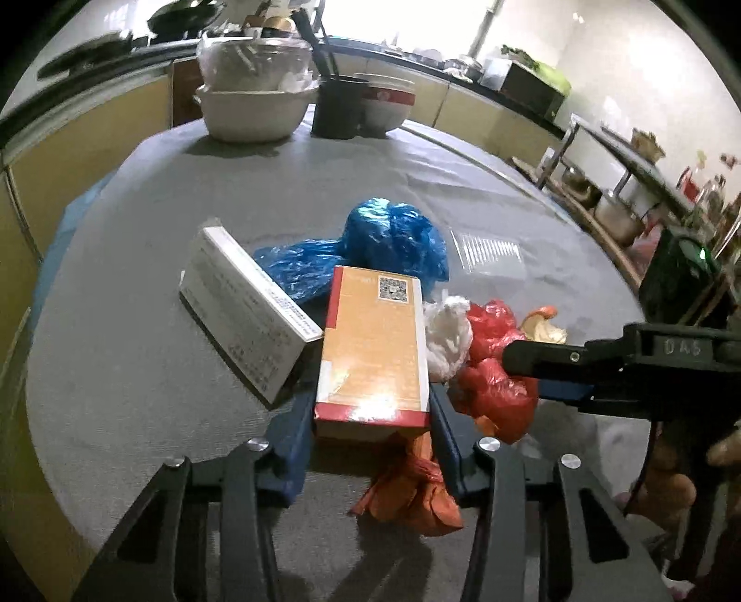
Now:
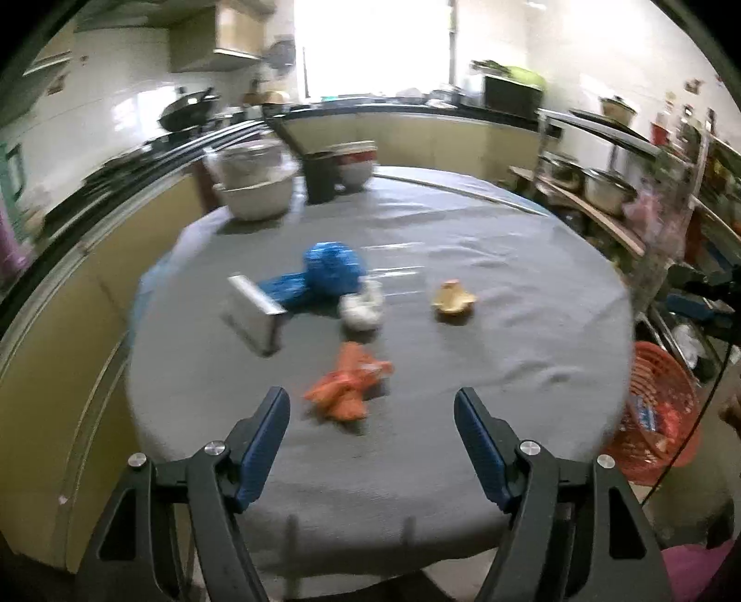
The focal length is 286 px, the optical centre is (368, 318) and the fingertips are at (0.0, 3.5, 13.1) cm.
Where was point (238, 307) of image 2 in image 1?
[211, 289]
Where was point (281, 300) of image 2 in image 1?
[303, 297]
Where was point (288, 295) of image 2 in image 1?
[318, 286]
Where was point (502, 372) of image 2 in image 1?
[586, 431]
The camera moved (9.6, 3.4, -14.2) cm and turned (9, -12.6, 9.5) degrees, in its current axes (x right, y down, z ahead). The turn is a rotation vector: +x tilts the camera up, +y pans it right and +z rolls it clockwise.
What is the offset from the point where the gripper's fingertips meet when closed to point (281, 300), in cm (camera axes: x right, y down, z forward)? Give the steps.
Same point in image 1: (303, 297)
Lens distortion: small
Without the rotation = (303, 297) rotated by (-9, 12.6, -9.5) degrees = (368, 348)
Disparity in x = 368 - 281 = 87 px
Pixels from centre = 368 - 368 = 0 px
Depth = (focal length × move right - pixels from centre × move ahead) / disparity = (286 × 9.6 - 0 × (-14.2)) / 87 = (2745.6 - 0) / 87 = 2745.6 / 87 = 31.6 cm
Right of the camera ≈ -10.0 cm
Down from the camera ≈ -2.1 cm
From the fingertips = (right, down, depth) - fingertips = (-10.0, -2.1, 31.6) - (0.0, 3.5, 13.1) = (-10.0, -5.6, 18.5) cm
Between the fingers? no
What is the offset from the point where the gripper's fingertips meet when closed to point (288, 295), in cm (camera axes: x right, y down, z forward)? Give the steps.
Same point in image 1: (318, 286)
Lens distortion: small
Without the rotation = (318, 286) rotated by (-9, 12.6, -9.5) degrees = (381, 335)
Disparity in x = 381 - 288 = 93 px
Pixels from centre = 381 - 368 = 13 px
Depth = (focal length × move right - pixels from centre × move ahead) / disparity = (286 × 9.6 - 13 × (-14.2)) / 93 = (2745.6 - (-184.6)) / 93 = 2930.2 / 93 = 31.5 cm
Right of the camera ≈ -9.1 cm
Down from the camera ≈ -2.6 cm
From the fingertips = (right, down, depth) - fingertips = (-9.1, -2.6, 31.5) - (0.0, 3.5, 13.1) = (-9.1, -6.1, 18.4) cm
Between the fingers? no
